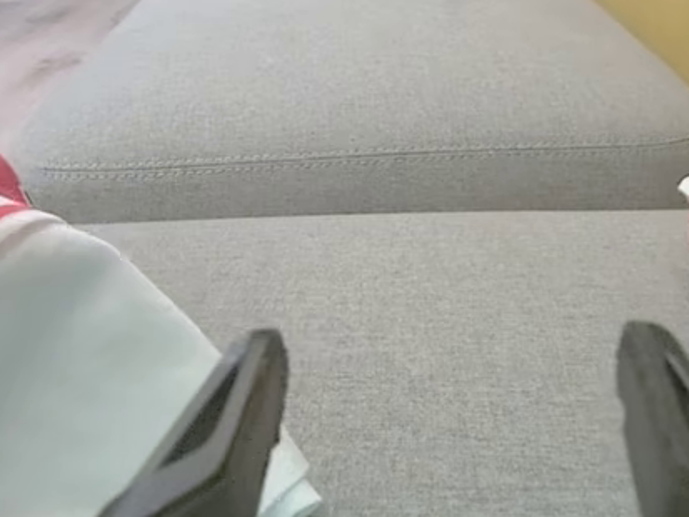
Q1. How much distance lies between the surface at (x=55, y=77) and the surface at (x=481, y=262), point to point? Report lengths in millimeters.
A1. 1767 millimeters

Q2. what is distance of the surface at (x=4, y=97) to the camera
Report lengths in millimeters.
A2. 1813 millimeters

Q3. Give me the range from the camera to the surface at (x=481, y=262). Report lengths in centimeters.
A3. 33.6 centimeters

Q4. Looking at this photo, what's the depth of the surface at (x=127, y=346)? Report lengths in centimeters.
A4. 21.1 centimeters

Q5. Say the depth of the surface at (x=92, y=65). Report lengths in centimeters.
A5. 73.6 centimeters

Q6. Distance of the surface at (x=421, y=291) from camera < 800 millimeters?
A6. yes

